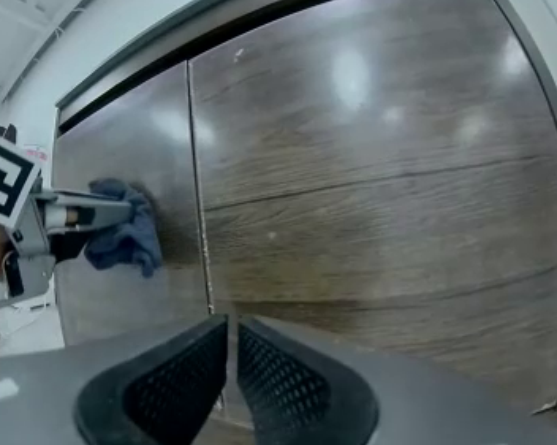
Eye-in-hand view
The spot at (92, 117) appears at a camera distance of 31.4 cm.
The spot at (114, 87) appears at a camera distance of 29.6 cm.
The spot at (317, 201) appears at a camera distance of 21.0 cm.
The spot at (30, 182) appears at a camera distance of 12.7 cm.
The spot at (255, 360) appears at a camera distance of 9.4 cm.
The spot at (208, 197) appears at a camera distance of 24.4 cm.
